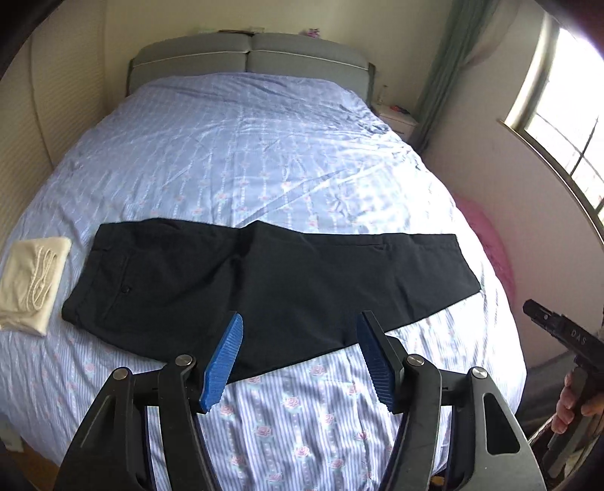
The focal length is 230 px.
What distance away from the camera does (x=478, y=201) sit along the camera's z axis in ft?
4.127

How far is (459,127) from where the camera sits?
1282 mm

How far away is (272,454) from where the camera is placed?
252mm

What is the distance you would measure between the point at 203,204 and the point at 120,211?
21.9 cm

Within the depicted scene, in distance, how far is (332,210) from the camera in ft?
1.767

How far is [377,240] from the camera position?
501 mm

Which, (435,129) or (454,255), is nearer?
(454,255)

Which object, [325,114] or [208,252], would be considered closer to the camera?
[208,252]

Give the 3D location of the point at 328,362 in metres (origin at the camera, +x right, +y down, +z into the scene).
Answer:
(0.050, 0.169, 0.347)

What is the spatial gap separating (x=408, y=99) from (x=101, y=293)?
253.1cm

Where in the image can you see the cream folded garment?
(32, 280)

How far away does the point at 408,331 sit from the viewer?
0.392 m

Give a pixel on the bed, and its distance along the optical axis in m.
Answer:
(264, 159), 0.613 m

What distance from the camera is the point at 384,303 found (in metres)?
0.416

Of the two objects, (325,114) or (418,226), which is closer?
(418,226)

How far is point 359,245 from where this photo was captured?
0.483 metres

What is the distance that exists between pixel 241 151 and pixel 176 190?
238 millimetres

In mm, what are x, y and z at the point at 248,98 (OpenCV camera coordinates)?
(-244, -783, 923)

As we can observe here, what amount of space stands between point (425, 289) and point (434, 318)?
0.069m
